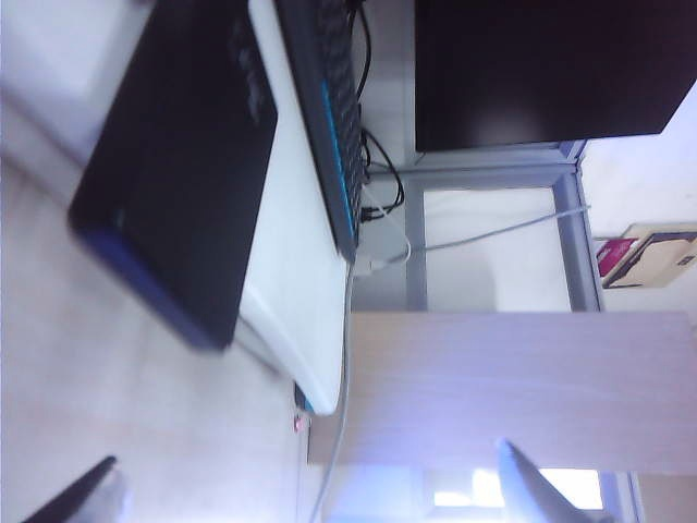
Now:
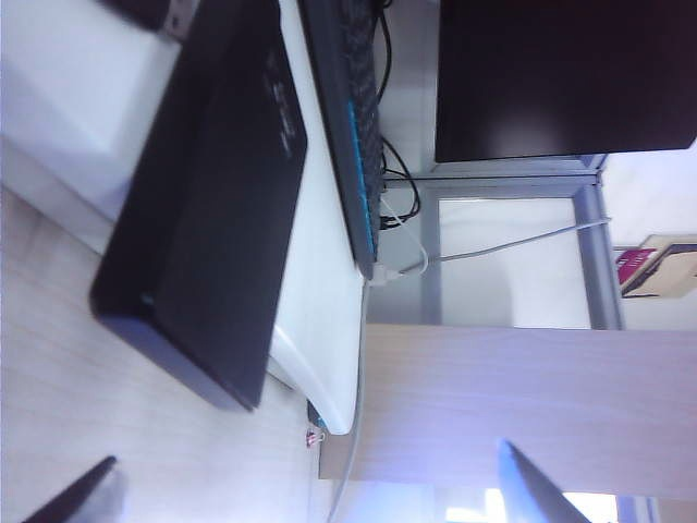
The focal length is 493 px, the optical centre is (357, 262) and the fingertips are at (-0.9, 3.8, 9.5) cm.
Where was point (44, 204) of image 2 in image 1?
[30, 158]
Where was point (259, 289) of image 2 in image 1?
[228, 239]
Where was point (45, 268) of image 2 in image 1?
[31, 226]
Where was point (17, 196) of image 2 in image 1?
[7, 158]
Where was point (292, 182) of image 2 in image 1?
[261, 146]
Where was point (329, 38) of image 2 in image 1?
[301, 20]
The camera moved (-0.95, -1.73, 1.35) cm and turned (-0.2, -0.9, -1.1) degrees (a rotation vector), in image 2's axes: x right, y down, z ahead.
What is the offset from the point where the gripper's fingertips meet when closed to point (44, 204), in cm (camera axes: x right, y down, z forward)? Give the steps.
Same point in image 1: (30, 158)
Lens distortion: small
Corrected for the turn = (30, 158) rotated by (0.2, 0.9, 1.1) degrees = (43, 151)
Parallax in y = 151 - 204 = -53 px
Pixels from centre = 151 - 262 = -111 px
Depth = (focal length * move down - pixels from centre * move ahead) / parallax = (493 * (-1.73) - (-111) * 1.35) / (-53) = (-852.89 - (-149.85)) / (-53) = -703.04 / (-53) = 13.3 cm
Right of the camera = (x - centre x) * depth / focal length = (44 - 357) * 13.3 / 493 = -8.4 cm
Down from the camera = (y - centre y) * depth / focal length = (204 - 262) * 13.3 / 493 = -1.6 cm
From the fingertips = (right, down, depth) - fingertips = (-8.4, -1.6, 13.3) - (-0.9, 3.8, 9.5) = (-7.5, -5.4, 3.8) cm
Between the fingers? no
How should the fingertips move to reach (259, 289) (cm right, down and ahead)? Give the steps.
Same point in image 1: (228, 239)
Lens distortion: small
Corrected for the turn = (228, 239) rotated by (0.2, 0.9, 1.1) degrees = (237, 235)
Parallax in y = 235 - 289 = -54 px
Pixels from centre = 235 - 262 = -27 px
Depth = (focal length * move down - pixels from centre * move ahead) / parallax = (493 * (-1.73) - (-27) * 1.35) / (-54) = (-852.89 - (-36.45)) / (-54) = -816.44 / (-54) = 15.1 cm
Right of the camera = (x - centre x) * depth / focal length = (259 - 357) * 15.1 / 493 = -3.0 cm
Down from the camera = (y - centre y) * depth / focal length = (289 - 262) * 15.1 / 493 = 0.8 cm
From the fingertips = (right, down, depth) - fingertips = (-3.0, 0.8, 15.1) - (-0.9, 3.8, 9.5) = (-2.1, -3.0, 5.6) cm
Between the fingers? no
